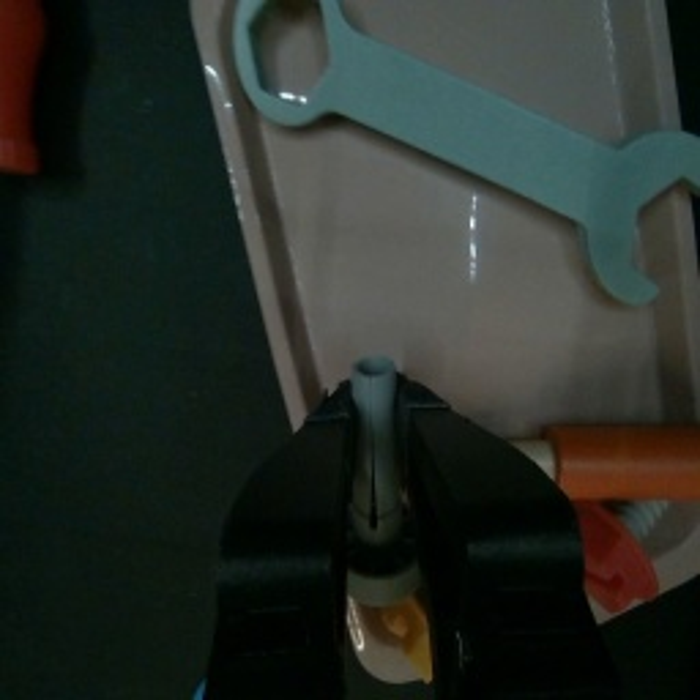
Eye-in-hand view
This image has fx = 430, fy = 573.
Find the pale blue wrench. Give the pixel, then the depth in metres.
[463, 124], 0.143 m
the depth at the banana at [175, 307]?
Not in frame.
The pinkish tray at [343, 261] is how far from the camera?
About 0.160 m.
